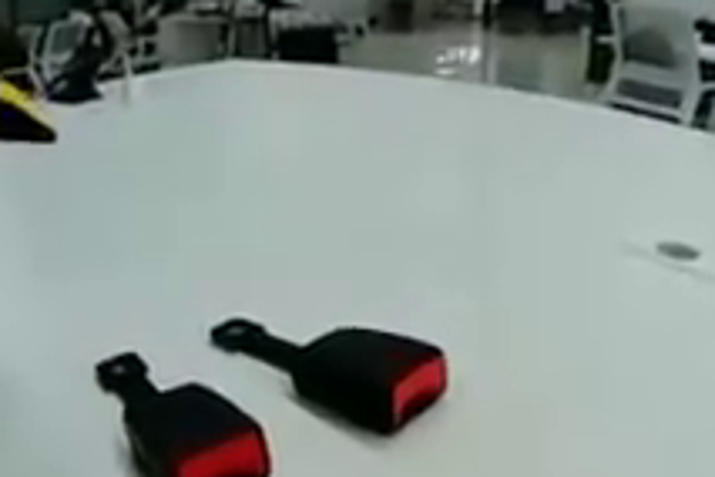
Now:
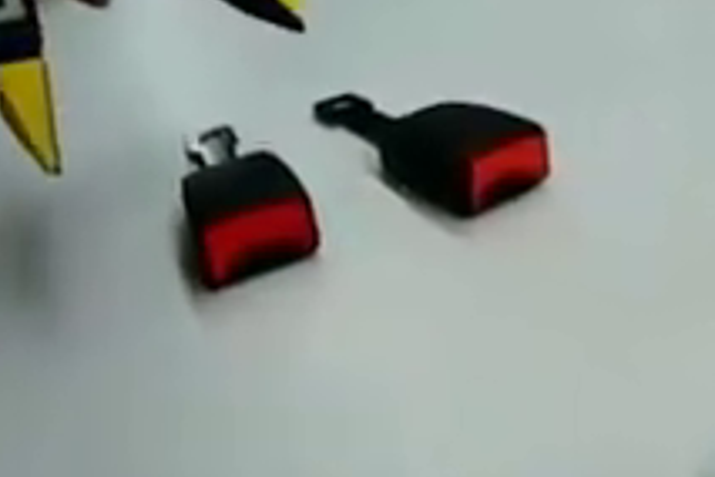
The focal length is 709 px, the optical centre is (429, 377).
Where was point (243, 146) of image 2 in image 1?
[159, 375]
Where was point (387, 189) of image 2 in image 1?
[306, 411]
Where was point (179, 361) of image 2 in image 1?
out of view
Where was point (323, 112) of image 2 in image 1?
[220, 338]
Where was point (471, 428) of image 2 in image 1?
out of view
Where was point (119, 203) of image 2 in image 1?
[45, 431]
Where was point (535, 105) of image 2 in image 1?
[407, 318]
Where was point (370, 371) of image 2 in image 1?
out of view
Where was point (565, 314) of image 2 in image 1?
out of view
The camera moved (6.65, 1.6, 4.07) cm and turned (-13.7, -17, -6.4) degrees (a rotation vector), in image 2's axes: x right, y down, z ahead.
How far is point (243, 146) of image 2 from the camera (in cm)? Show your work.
In image 1: (159, 375)
Lens distortion: too large to triangulate
Estimated depth ≈ 36.6 cm
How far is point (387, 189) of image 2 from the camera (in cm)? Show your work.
In image 1: (306, 411)
Lens distortion: small
With the camera's turn undone = (306, 411) rotated by (13.7, 17, 6.4) degrees = (525, 237)
Disparity in x = 525 - 387 = 138 px
Pixels from centre = 525 - 429 = 96 px
Depth = (focal length * move right - pixels from centre * move ahead) / disparity = (709 * 6.65 - 96 * 4.07) / 138 = (4714.85 - 390.72) / 138 = 4324.13 / 138 = 31.3 cm
